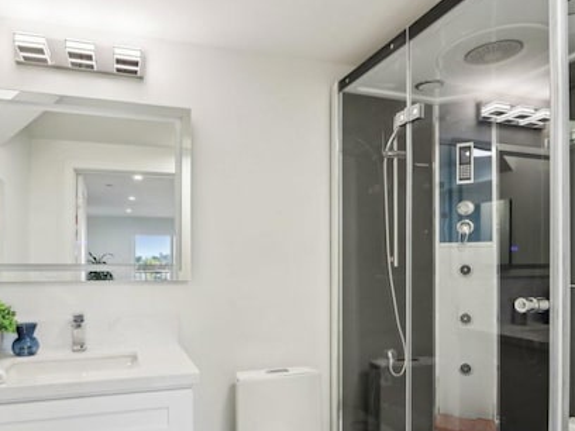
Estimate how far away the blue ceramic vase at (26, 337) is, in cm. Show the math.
Edge pixels: (25, 322), (25, 356)
True span ≈ 14.6 cm
Apparent span = 356 - 322 = 34 px
Focal length ≈ 440 px
Distance from the camera = focal length * true span / apparent span = 440 * 14.6 / 34 = 188.9 cm
